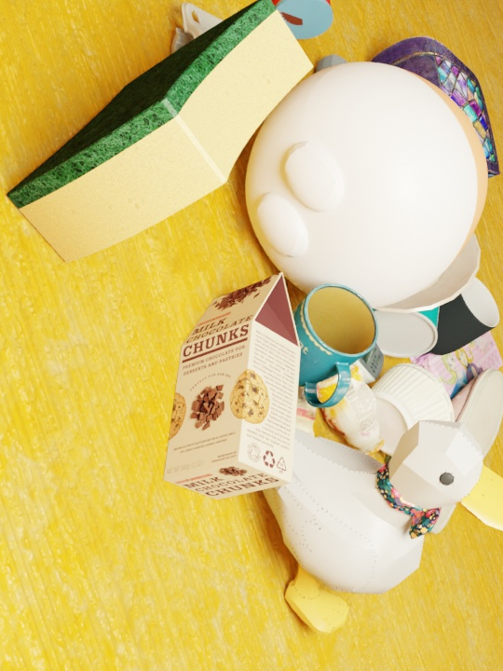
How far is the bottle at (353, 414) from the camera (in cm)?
99.0
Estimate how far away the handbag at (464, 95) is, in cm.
130.1
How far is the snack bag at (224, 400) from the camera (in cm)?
81.9
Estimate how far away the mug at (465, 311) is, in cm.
119.7
